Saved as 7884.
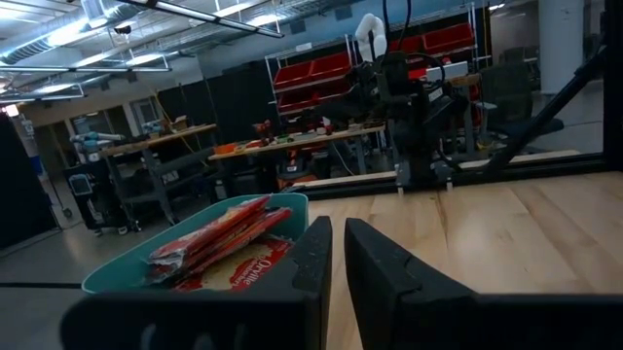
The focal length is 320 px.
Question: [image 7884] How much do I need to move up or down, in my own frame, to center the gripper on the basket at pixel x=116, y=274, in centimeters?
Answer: down 18.5 centimeters

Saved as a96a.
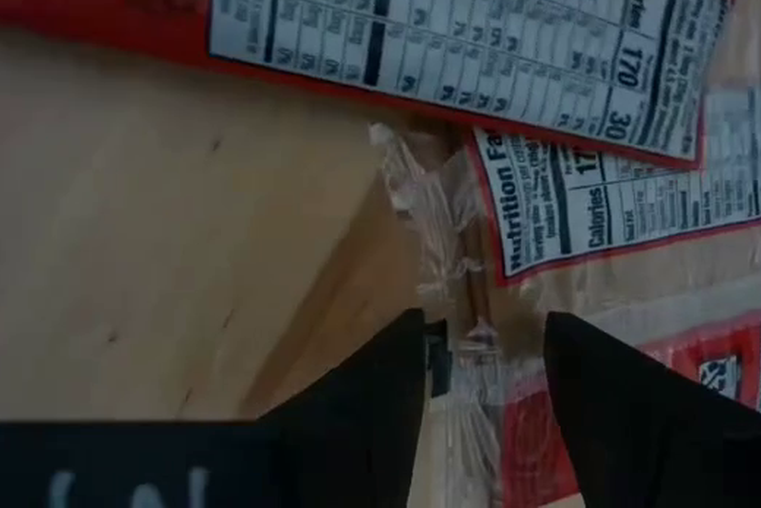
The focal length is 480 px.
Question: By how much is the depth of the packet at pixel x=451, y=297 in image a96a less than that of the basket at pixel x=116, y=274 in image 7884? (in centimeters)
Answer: 27.6 centimeters

